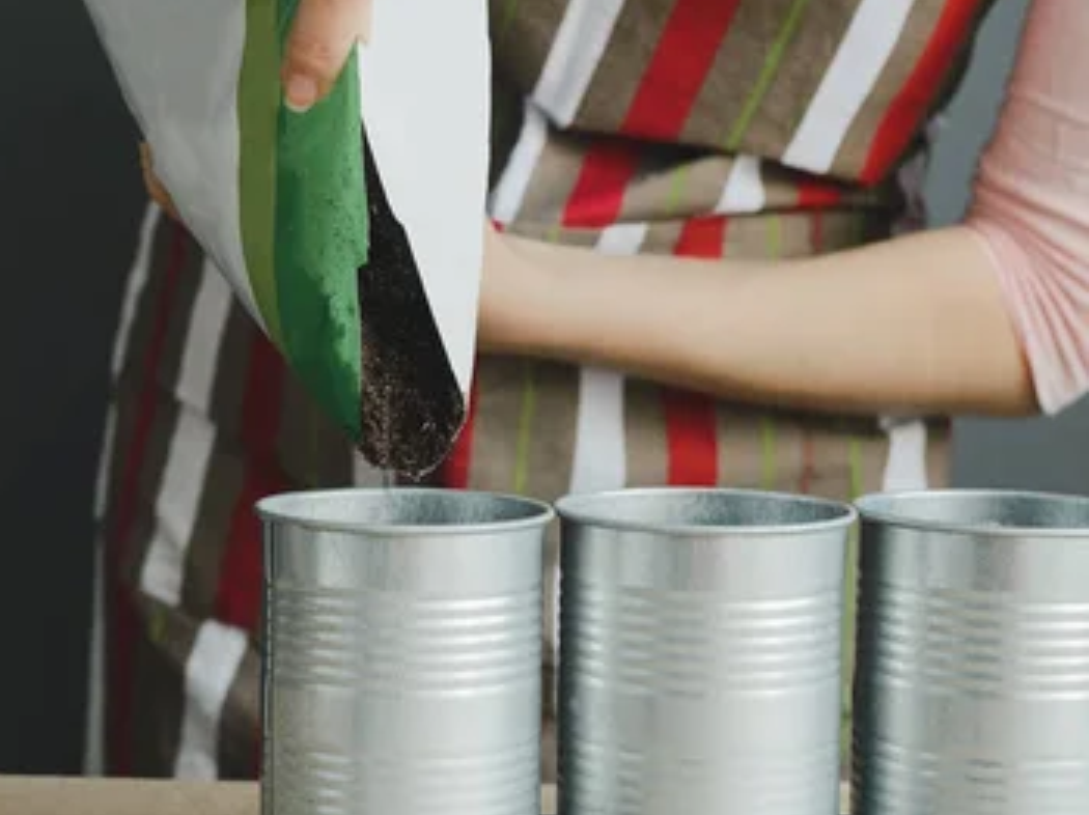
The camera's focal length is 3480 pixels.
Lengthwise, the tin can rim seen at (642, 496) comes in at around 10 centimeters.
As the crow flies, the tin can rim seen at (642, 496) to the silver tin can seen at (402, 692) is 13 centimeters.
